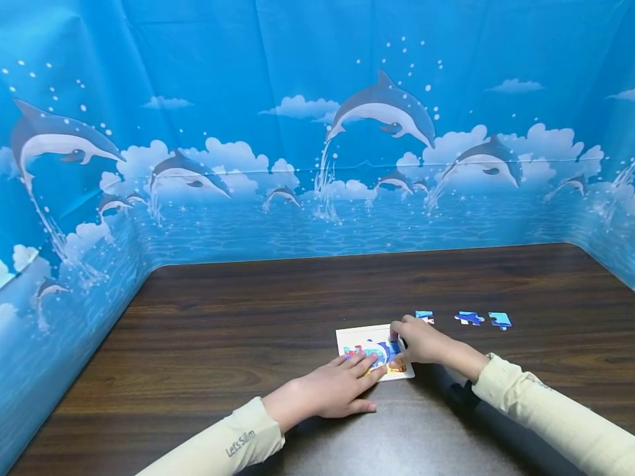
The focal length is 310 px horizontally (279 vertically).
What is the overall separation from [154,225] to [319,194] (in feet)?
1.240

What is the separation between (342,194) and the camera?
2.120 ft

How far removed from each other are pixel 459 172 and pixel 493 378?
0.420 metres

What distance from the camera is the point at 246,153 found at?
59.5 cm

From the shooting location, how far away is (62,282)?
491 millimetres

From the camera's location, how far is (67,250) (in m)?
0.522

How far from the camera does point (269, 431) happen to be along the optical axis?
0.334 m

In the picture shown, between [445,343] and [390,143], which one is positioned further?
[390,143]

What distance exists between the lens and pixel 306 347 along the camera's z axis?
0.539 metres

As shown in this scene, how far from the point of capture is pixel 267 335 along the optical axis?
1.868 ft

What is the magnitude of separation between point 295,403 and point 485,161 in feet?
1.847

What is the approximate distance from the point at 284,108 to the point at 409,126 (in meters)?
0.224

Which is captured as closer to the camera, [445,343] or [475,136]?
[445,343]

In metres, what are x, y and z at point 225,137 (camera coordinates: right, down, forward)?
(-0.168, -0.205, 0.579)

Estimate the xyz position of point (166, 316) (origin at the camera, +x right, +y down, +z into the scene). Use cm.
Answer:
(-30.4, 17.5, 63.8)

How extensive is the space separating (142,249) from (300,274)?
36.3cm

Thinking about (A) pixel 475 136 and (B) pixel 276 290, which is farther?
(B) pixel 276 290

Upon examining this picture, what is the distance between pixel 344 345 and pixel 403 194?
13.75 inches

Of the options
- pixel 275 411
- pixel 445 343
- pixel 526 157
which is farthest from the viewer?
pixel 526 157

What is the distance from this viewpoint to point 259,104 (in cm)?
54.3

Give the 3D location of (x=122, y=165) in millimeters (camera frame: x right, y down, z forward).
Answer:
(-381, -158, 622)

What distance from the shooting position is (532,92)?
0.511 metres

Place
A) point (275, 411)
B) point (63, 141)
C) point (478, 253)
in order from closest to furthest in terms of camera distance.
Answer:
1. point (275, 411)
2. point (63, 141)
3. point (478, 253)
